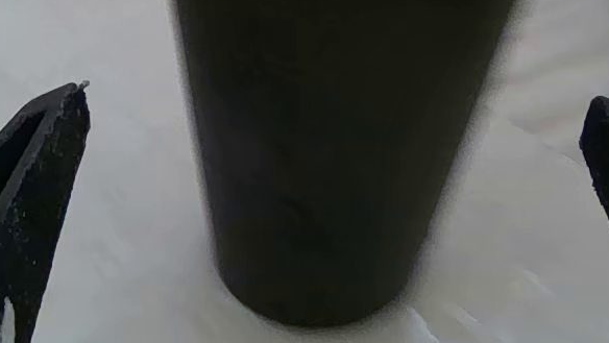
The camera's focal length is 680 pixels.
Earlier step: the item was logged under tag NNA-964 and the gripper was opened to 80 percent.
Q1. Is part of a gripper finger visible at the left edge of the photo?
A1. Yes, it is.

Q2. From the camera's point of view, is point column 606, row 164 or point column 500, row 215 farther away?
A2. point column 500, row 215

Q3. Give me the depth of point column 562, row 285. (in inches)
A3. approx. 8.3 in

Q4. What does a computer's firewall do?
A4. It monitors network traffic and blocks connections that its rules do not allow.

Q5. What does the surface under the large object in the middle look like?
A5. It is a pale, whitish surface with some faint creases or streaks.

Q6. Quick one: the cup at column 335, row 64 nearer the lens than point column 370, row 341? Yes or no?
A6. yes

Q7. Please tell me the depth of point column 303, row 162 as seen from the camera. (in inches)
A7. approx. 6.0 in

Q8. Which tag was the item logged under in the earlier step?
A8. The item was logged under tag NNA-964.

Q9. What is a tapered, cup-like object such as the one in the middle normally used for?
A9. Holding a drink

